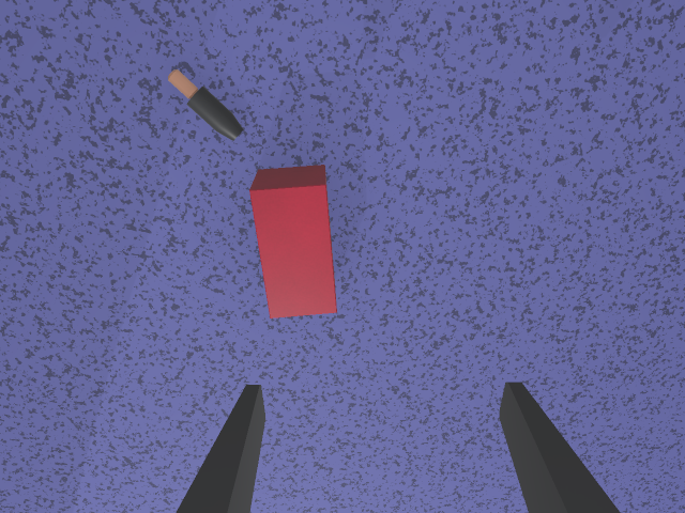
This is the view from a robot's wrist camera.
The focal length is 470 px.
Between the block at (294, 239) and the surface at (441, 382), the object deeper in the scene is the surface at (441, 382).
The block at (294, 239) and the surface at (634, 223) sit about 16.2 cm from each other.
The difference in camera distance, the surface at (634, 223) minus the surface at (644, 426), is -5.9 cm.
